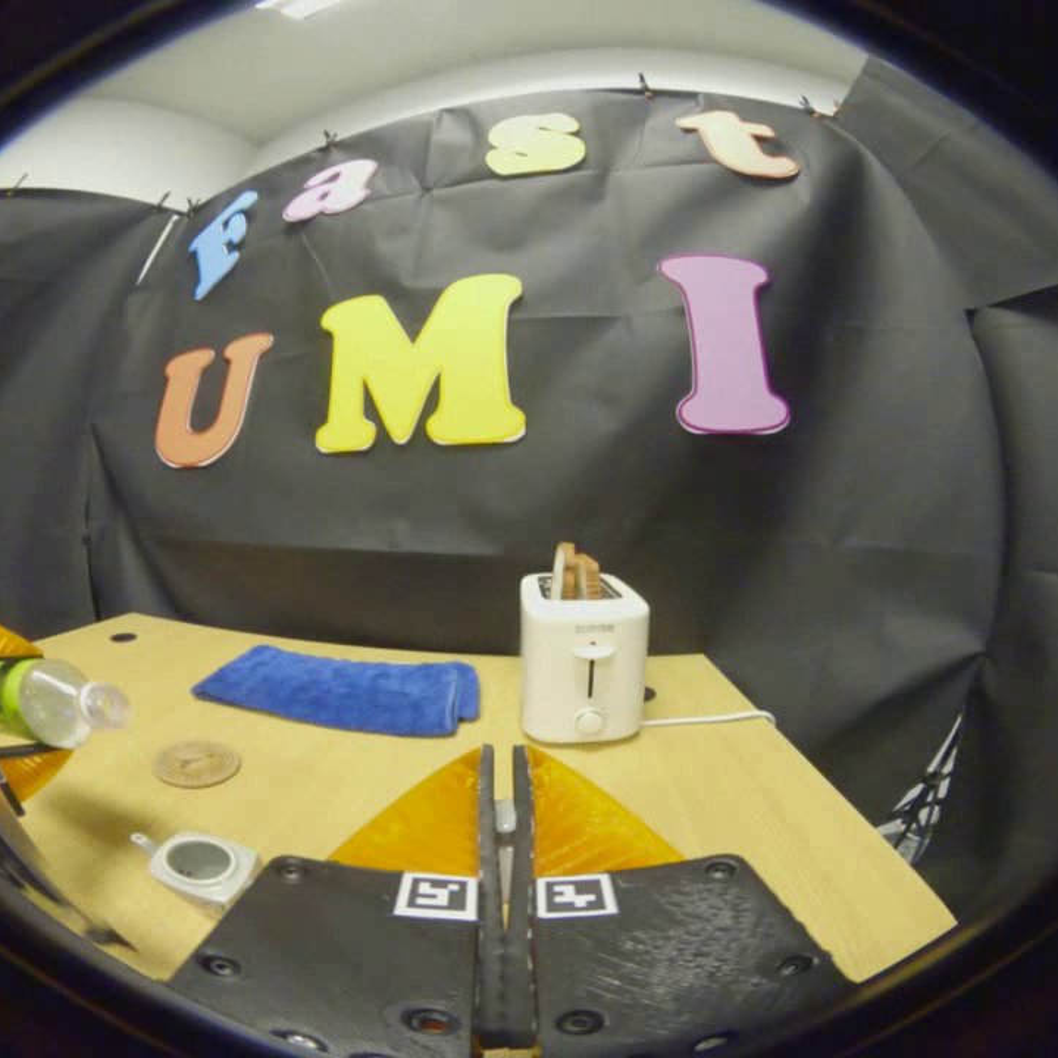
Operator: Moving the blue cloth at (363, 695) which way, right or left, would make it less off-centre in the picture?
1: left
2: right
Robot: 2
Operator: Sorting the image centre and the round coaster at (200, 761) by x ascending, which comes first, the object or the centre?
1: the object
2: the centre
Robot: 1
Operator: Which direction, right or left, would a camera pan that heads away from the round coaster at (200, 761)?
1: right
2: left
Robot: 1
